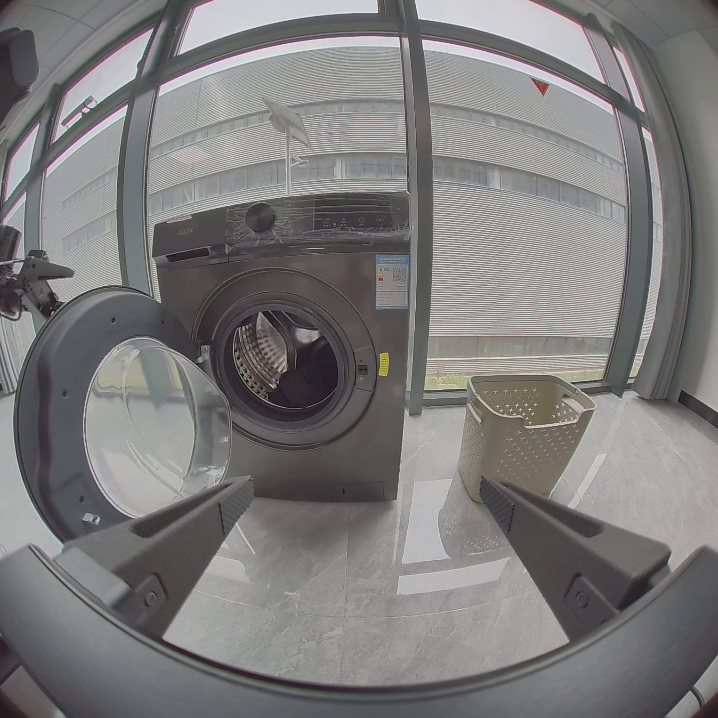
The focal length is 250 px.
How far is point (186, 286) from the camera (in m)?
0.475
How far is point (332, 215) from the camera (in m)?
0.430
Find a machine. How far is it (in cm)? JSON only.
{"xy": [289, 294], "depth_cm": 49.1}
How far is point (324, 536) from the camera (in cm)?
59.7
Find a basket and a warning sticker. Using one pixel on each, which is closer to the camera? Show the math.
Basket: at (540, 432), depth ≈ 55.6 cm
Warning sticker: at (392, 267), depth ≈ 46.9 cm
Depths: 46.9 < 55.6
Closer: warning sticker
